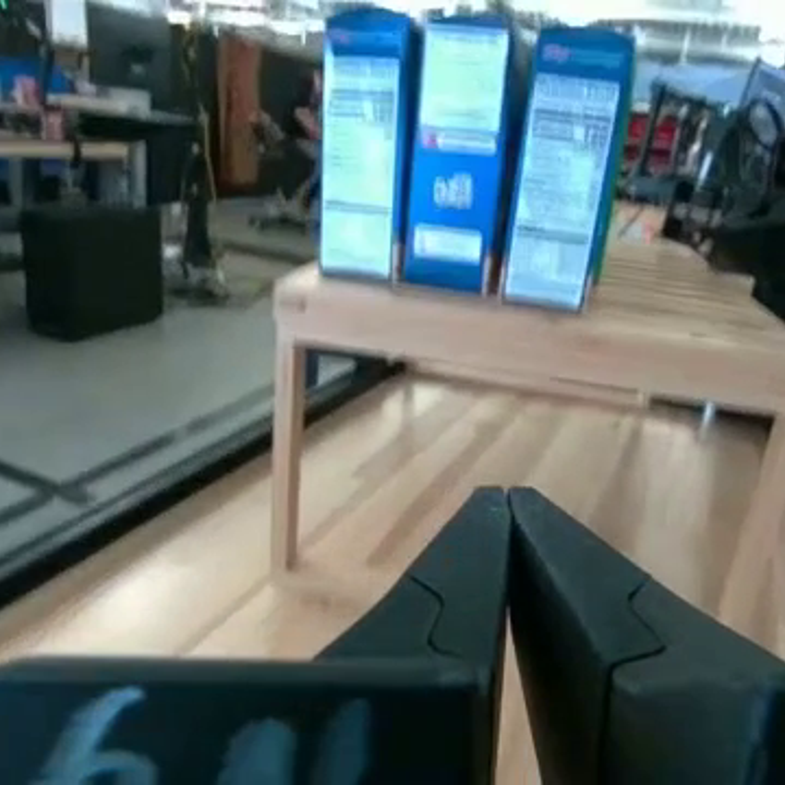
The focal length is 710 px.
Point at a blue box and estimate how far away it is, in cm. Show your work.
Pixel: (583, 57)
Opposite edges: (520, 160), (613, 174)
Apparent size = sqrt((613 - 520)^2 + (174 - 160)^2) = 94 px
Real size: about 4.1 cm
Depth = focal length * real size / apparent size = 710 * 4.1 / 94 = 31.0 cm
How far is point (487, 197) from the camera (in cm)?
32.6
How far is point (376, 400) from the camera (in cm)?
66.0
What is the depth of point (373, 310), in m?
0.33
